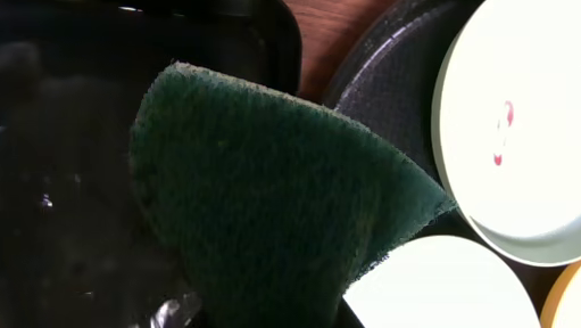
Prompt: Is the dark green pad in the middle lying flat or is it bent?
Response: The dark green pad is bent into a curve.

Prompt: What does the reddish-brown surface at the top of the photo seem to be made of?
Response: It seems to be made of wood.

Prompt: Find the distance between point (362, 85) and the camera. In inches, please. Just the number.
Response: 8.5

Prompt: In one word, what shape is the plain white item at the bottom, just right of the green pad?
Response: Round

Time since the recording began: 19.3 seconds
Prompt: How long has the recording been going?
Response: 19.3 seconds

